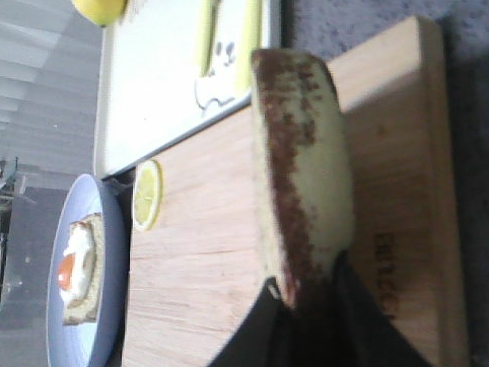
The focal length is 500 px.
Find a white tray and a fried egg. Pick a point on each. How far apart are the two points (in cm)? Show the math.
White tray: pixel (154, 101), depth ≈ 47.7 cm
Fried egg: pixel (75, 269), depth ≈ 50.5 cm
Offset across the image ≈ 18.6 cm
Depth offset = 50.5 − 47.7 = 2.8 cm
Distance = √(offset across the image² + depth offset²) = √(18.6² + 2.8²) = 18.8 cm
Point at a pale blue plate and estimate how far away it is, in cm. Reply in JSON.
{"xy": [79, 349], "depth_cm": 56.3}
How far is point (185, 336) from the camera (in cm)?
32.8
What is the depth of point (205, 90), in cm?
38.8
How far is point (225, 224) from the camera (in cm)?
30.4
